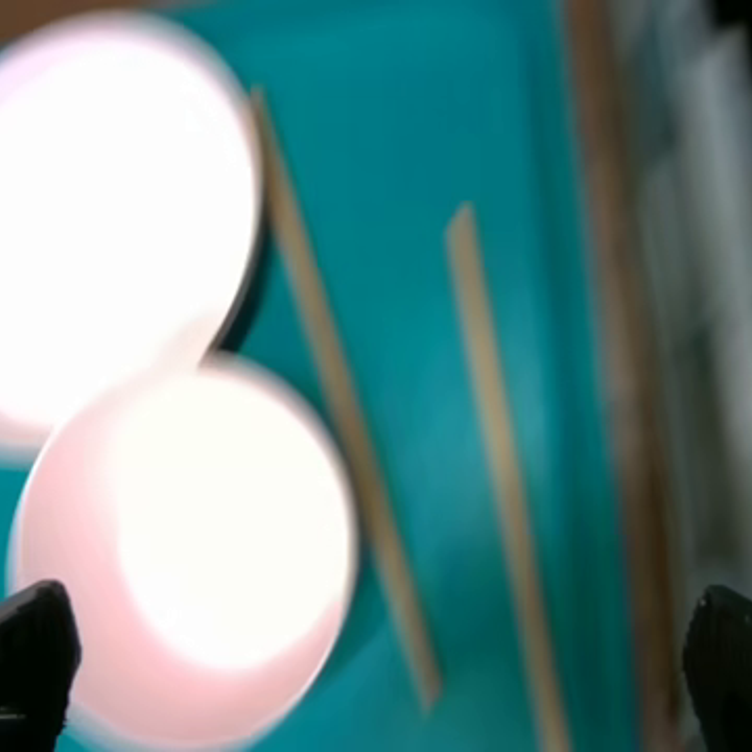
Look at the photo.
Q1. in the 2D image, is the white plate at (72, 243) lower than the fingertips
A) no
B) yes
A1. A) no

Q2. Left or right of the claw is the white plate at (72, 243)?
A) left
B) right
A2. A) left

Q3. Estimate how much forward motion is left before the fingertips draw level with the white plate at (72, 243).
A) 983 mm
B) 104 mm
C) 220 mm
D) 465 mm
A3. C) 220 mm

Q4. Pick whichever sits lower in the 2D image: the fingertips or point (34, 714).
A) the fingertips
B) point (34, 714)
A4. B) point (34, 714)

